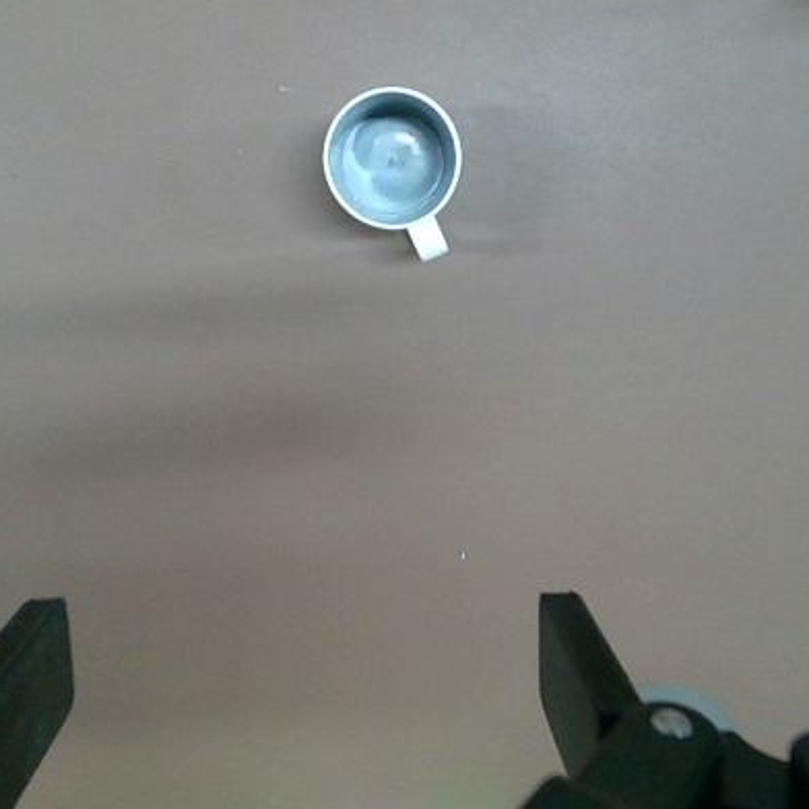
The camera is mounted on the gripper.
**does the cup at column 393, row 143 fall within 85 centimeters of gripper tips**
Yes.

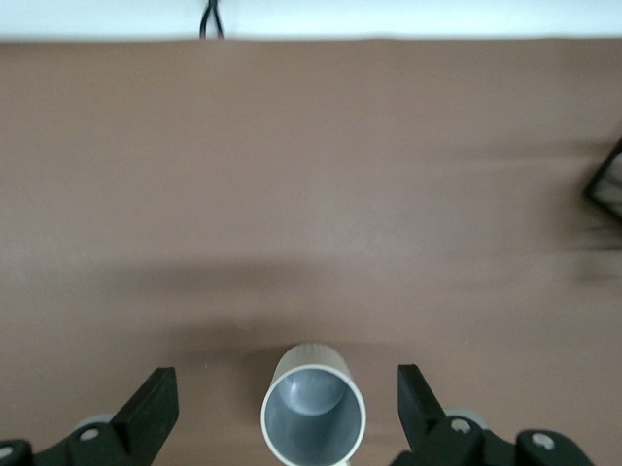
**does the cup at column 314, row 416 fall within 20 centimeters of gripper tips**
No.

